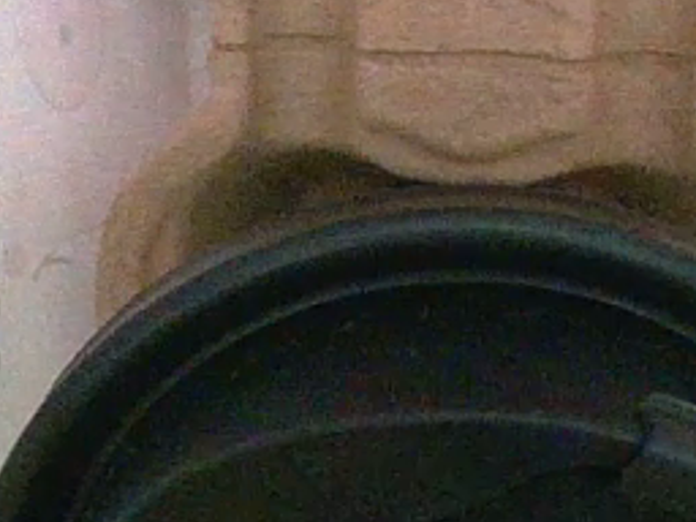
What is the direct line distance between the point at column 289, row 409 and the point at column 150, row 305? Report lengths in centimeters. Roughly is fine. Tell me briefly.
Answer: Approximately 2 centimeters.
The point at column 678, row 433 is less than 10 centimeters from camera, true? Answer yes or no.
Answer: Yes
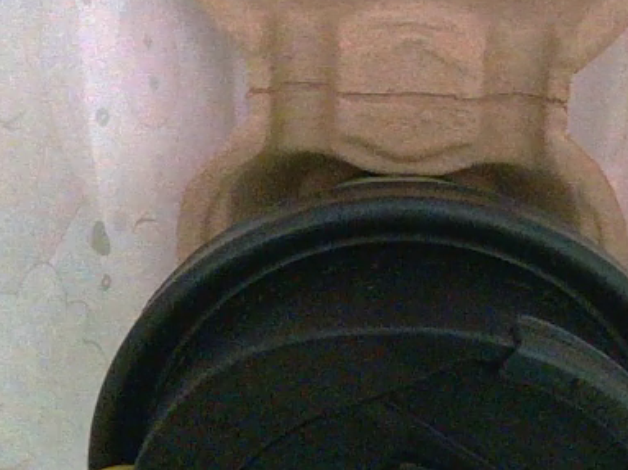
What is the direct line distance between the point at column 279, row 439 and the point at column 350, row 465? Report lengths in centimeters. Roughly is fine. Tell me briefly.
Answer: Approximately 1 centimeter.
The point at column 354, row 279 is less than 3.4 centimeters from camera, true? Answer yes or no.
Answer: No
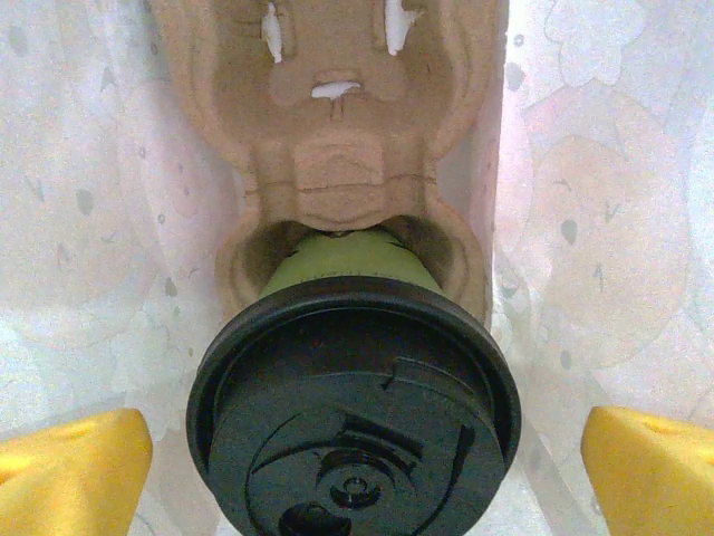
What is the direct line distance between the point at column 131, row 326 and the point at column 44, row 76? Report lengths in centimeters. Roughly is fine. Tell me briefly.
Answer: Approximately 7 centimeters.
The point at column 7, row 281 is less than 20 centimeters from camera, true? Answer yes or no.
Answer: Yes
